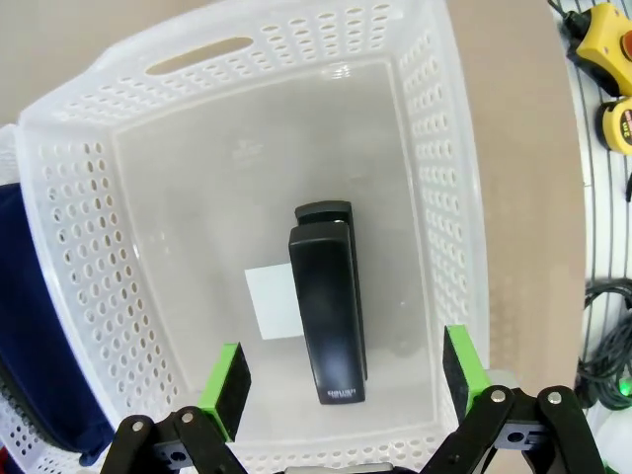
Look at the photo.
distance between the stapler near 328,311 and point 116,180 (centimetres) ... 16
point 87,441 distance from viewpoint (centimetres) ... 19
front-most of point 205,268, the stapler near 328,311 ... stapler near 328,311
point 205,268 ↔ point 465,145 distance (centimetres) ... 17
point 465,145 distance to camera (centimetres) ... 13
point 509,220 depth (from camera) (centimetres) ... 20
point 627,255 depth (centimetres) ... 33
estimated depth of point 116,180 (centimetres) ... 21
